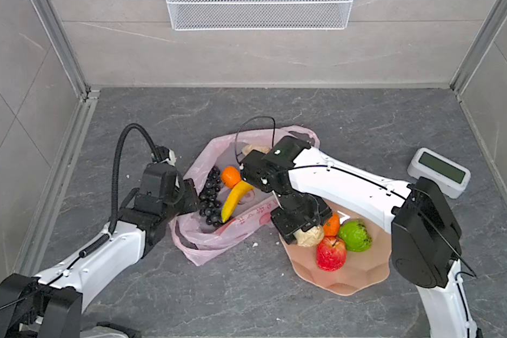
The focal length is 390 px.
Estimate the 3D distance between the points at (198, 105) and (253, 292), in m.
0.565
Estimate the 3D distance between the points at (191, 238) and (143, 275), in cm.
14.9
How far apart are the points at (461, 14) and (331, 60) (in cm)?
36.9
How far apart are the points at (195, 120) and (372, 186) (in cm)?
69.6
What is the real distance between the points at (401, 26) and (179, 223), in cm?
79.4
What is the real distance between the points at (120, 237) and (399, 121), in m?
0.857
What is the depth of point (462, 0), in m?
1.041
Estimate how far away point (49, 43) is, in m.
1.094
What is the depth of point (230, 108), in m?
1.192
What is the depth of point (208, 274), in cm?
86.8
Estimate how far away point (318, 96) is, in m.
1.216
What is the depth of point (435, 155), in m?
1.018
